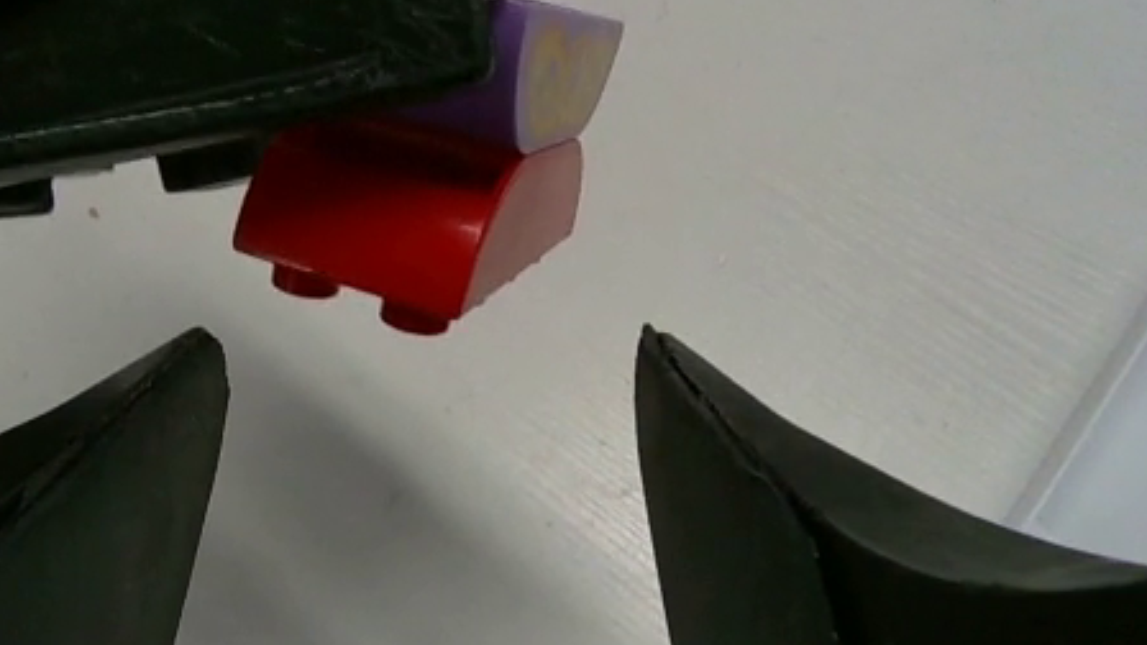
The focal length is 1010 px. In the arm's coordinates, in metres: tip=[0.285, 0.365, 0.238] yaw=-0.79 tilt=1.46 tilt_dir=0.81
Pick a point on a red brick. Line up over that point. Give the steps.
Red brick: at (405, 218)
Going straight down, the gripper lands at: (427, 356)
Gap right in the image ≈ 0.005 m (measured in the arm's xy plane; from this camera angle, the point appears left of the landing spot)
Gap up in the image ≈ 0.002 m
Image right, in the arm's axes = (cos(yaw), sin(yaw)) = (cos(-0.79), sin(-0.79)) = (0.704, -0.710)
Image up, in the arm's axes = (-sin(yaw), cos(yaw)) = (0.710, 0.704)
Move = gap right × image right + gap up × image up = 0.005 × (0.704, -0.710) + 0.002 × (0.710, 0.704) = (0.005, -0.002) m
Goal = tip + move = (0.285, 0.365) + (0.005, -0.002) = (0.290, 0.363) m
Length of the move = √(0.005² + (-0.002)²) = 0.005 m
Lined up before the move (within 0.02 m)? 0.005 < 0.02, so yes
